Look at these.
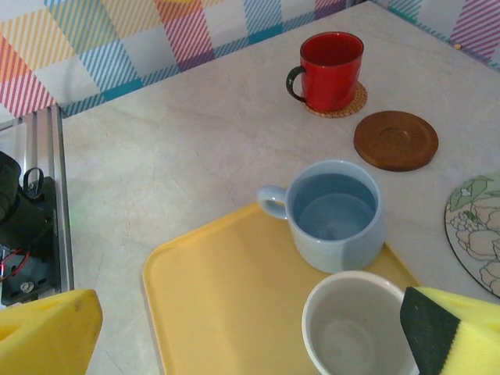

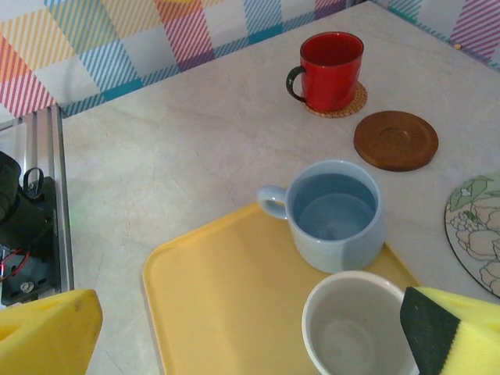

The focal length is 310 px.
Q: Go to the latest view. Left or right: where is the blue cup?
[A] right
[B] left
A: A
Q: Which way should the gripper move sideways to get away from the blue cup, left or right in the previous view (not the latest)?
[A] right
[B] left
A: B
